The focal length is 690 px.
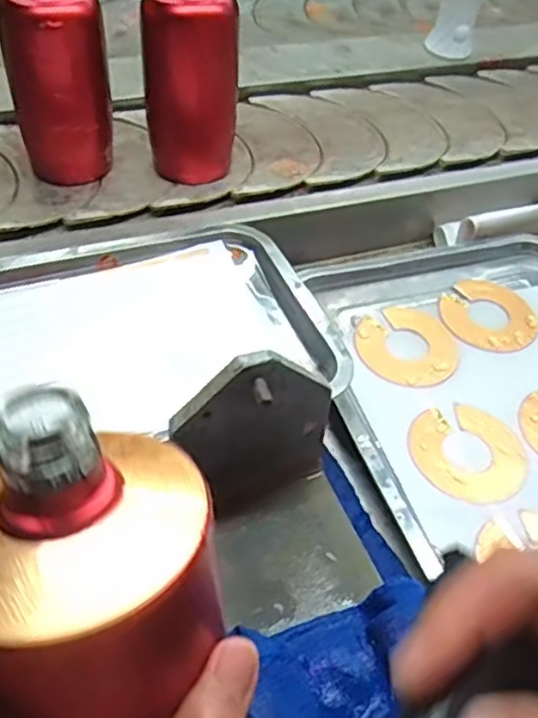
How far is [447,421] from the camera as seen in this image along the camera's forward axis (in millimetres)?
510

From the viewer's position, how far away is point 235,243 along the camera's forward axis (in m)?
0.558

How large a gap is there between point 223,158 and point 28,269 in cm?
23.1

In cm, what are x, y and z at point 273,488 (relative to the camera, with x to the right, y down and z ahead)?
(0.3, 8.4, 45.0)

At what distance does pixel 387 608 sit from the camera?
0.387m

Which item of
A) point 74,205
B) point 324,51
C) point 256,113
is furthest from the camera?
point 324,51

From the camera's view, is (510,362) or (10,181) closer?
(510,362)

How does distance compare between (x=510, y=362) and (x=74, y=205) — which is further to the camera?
(x=74, y=205)

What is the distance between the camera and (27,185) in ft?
2.085

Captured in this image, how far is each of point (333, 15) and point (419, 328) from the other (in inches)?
23.20

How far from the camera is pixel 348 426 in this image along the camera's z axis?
1.595 ft

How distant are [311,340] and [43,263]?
0.690 ft

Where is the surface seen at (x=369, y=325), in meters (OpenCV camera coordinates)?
(0.084, -0.028, 0.569)

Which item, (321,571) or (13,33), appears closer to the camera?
(321,571)

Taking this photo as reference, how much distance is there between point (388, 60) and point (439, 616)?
31.29 inches

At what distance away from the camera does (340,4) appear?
0.986m

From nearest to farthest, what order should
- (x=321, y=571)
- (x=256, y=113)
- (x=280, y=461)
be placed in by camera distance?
(x=321, y=571) < (x=280, y=461) < (x=256, y=113)

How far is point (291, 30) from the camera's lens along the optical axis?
901mm

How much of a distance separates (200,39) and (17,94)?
0.166 metres

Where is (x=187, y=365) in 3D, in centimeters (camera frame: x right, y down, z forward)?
(-5.6, 0.5, 48.1)

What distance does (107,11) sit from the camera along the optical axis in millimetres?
872

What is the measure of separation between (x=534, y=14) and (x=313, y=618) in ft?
3.533

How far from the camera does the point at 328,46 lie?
2.756 ft
